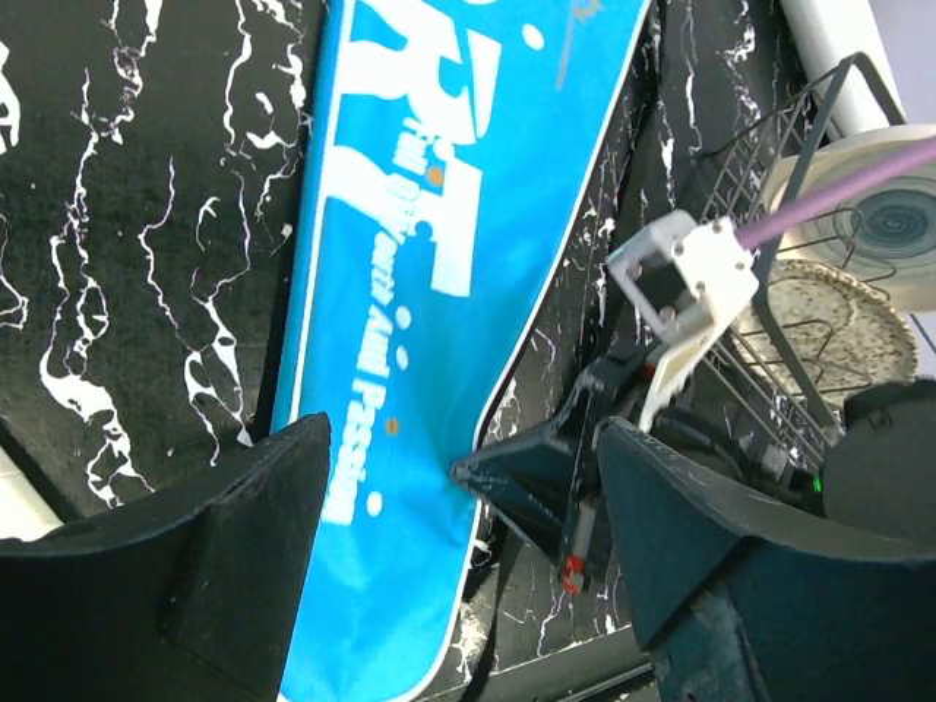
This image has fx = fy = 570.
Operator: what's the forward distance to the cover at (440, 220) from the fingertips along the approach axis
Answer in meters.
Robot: Still 0.192 meters.
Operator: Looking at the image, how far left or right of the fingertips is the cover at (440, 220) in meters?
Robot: Close to 0.016 meters left.
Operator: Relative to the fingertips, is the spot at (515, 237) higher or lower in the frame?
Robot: In the frame, the spot at (515, 237) appears higher than the fingertips.
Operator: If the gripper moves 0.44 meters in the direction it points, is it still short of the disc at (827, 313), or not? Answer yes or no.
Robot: no
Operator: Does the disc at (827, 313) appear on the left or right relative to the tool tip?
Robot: Right.
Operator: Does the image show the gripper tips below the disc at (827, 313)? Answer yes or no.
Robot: Yes.
